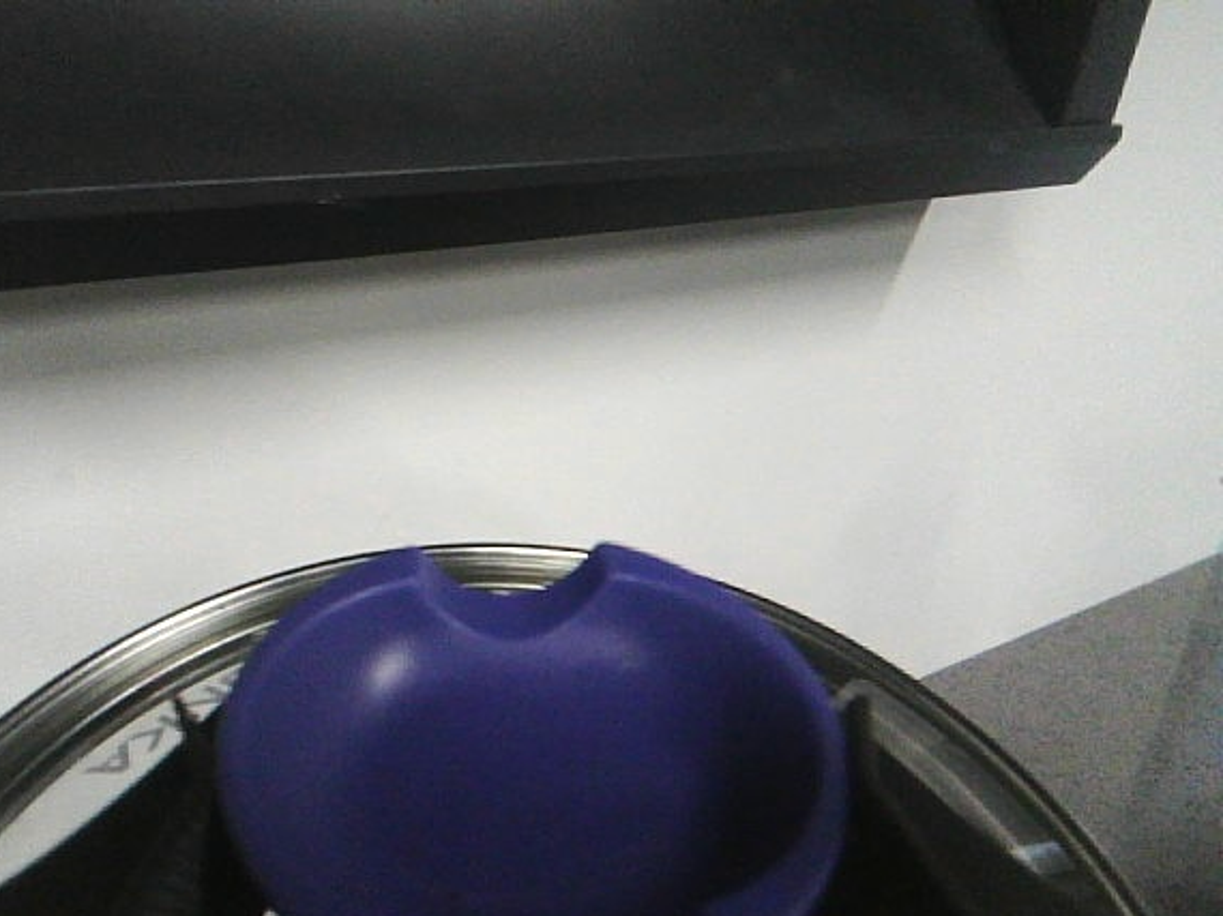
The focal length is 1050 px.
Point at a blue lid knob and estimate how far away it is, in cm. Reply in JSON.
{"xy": [552, 805], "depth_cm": 11.1}
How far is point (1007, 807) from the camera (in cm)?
16.8
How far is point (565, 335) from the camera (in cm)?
39.4
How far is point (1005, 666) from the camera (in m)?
0.64
